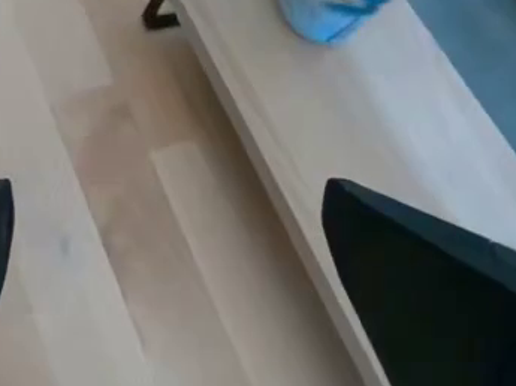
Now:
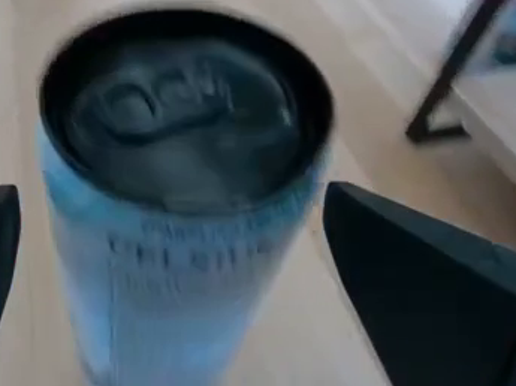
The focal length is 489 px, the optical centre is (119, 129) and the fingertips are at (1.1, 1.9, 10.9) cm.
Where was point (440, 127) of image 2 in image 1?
[164, 13]
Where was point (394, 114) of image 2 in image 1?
out of view
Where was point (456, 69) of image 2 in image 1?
out of view
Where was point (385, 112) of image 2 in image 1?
out of view
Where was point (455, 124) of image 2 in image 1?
[173, 14]
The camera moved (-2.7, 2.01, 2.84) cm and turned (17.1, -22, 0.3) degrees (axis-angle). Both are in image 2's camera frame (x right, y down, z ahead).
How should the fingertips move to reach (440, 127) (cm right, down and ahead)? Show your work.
Same point in image 1: (164, 13)
Lens distortion: small
Without the rotation = (164, 13) rotated by (-17.1, 22, -0.3) degrees = (368, 157)
Disparity in x = 368 − 440 = -72 px
Pixels from centre = 368 − 119 = 249 px
Depth = (focal length × move right − pixels from centre × move ahead) / disparity = (489 × (-2.7) − 249 × 2.84) / (-72) = (-1320.3 − 707.16) / (-72) = -2027.46 / (-72) = 28.2 cm
Right of the camera ≈ 18.8 cm
Down from the camera ≈ -0.1 cm
From the fingertips = (right, down, depth) − fingertips = (18.8, -0.1, 28.2) − (1.1, 1.9, 10.9) = (17.7, -2.0, 17.3) cm
If I closed now, would that point be between the fingertips? no
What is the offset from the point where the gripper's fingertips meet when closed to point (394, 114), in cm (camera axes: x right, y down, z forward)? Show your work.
Same point in image 1: out of view, so can't triangulate
Estimated depth ≈ 30.5 cm
Right of the camera ≈ 17.3 cm
Down from the camera ≈ -0.9 cm
From the fingertips = (right, down, depth) − fingertips = (17.3, -0.9, 30.5) − (1.1, 1.9, 10.9) = (16.2, -2.8, 19.6) cm
If I closed now, would that point be between the fingertips? no
